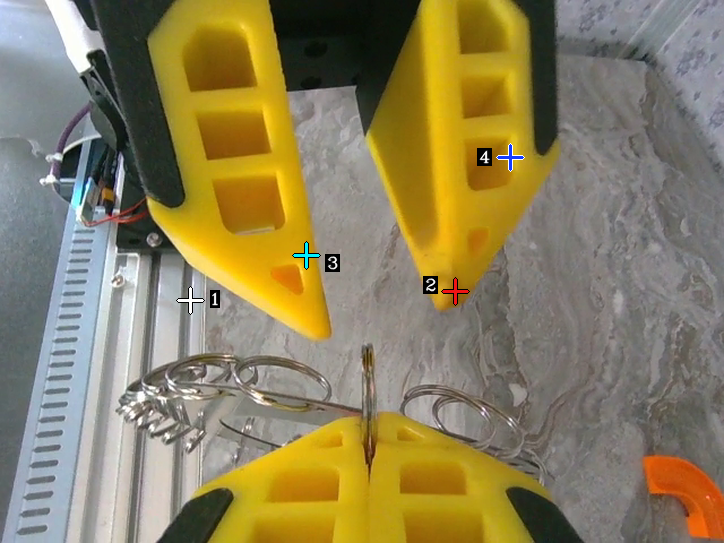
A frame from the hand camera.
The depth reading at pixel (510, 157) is 8.9 cm.
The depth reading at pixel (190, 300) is 41.2 cm.
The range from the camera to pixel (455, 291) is 9.0 cm.
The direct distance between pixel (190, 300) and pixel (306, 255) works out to 36.7 cm.
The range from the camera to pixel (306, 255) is 8.0 cm.
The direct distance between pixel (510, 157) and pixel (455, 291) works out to 2.9 cm.
